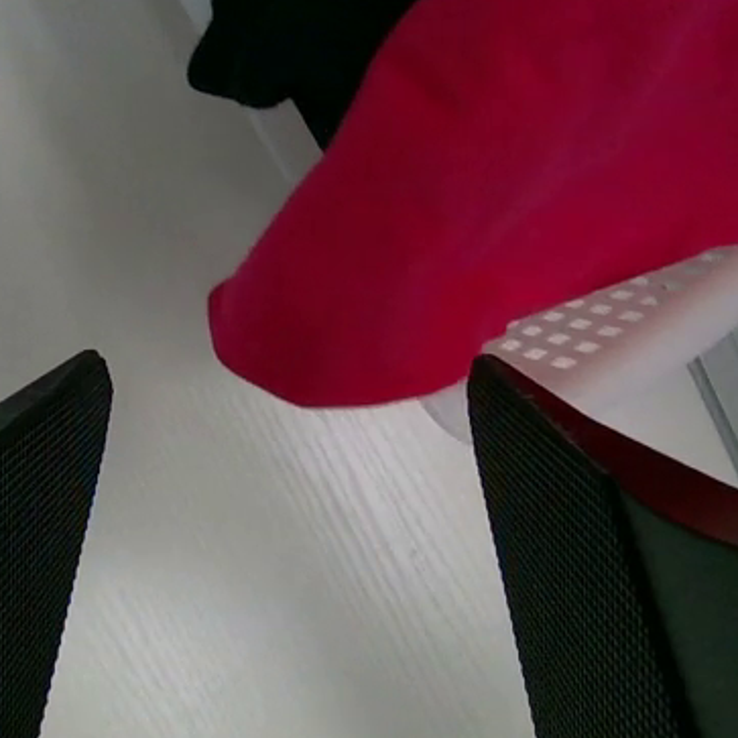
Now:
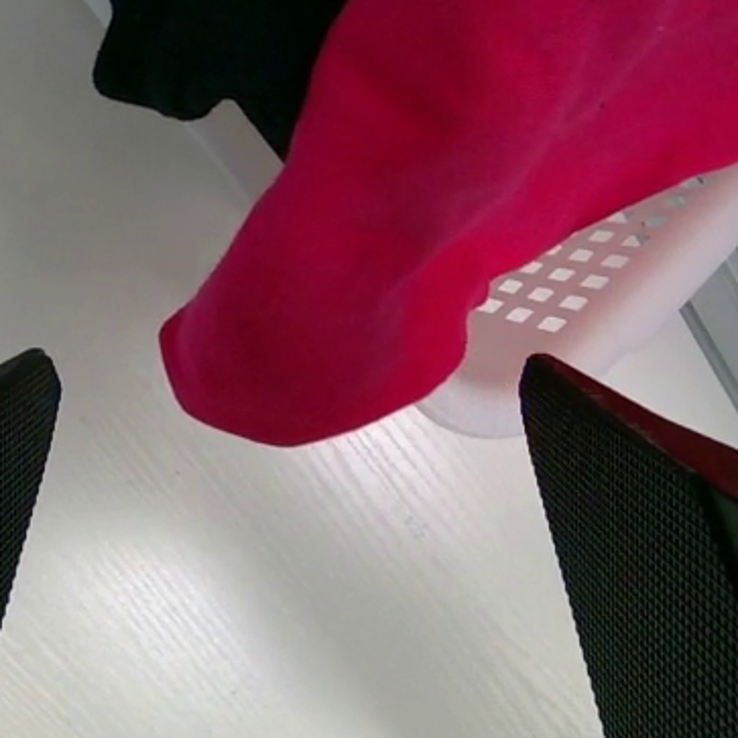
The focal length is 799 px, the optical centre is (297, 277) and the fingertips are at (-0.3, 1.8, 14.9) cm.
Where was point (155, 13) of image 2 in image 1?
[245, 18]
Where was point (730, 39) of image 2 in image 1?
out of view
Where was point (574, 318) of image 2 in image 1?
[585, 359]
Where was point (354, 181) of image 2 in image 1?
[390, 170]
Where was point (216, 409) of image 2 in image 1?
[247, 362]
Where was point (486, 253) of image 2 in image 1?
[505, 275]
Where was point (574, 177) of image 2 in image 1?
[593, 224]
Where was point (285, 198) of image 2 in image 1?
[324, 180]
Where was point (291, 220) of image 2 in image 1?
[332, 199]
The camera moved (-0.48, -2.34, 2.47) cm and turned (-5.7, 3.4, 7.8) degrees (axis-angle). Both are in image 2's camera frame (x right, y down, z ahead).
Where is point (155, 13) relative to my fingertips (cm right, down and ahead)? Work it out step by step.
Match in image 1: (245, 18)
Lens distortion: small
With the camera's turn undone = (245, 18) rotated by (5.7, -3.4, -7.8) degrees = (152, -62)
Shift in y = -62 - 13 = -75 px
Pixels from centre = -62 - 277 = -339 px
Depth = (focal length * move down - pixels from centre * move ahead) / shift = (799 * (-2.34) - (-339) * 2.47) / (-75) = (-1869.66 - (-837.33)) / (-75) = -1032.33 / (-75) = 13.8 cm
Right of the camera = (x - centre x) * depth / focal length = (155 - 297) * 13.8 / 799 = -2.5 cm
Down from the camera = (y - centre y) * depth / focal length = (13 - 277) * 13.8 / 799 = -4.6 cm
From the fingertips = (right, down, depth) - fingertips = (-2.5, -4.6, 13.8) - (-0.3, 1.8, 14.9) = (-2.2, -6.4, -1.1) cm
Between the fingers? no
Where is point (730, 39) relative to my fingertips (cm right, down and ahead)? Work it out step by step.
Match in image 1: out of view, so can't triangulate
Depth by eye: about 18.5 cm
Right of the camera = (x - centre x) * depth / focal length = (730 - 297) * 18.5 / 799 = 10.0 cm
Down from the camera = (y - centre y) * depth / focal length = (39 - 277) * 18.5 / 799 = -5.5 cm
From the fingertips = (right, down, depth) - fingertips = (10.0, -5.5, 18.5) - (-0.3, 1.8, 14.9) = (10.3, -7.3, 3.6) cm
Between the fingers? no
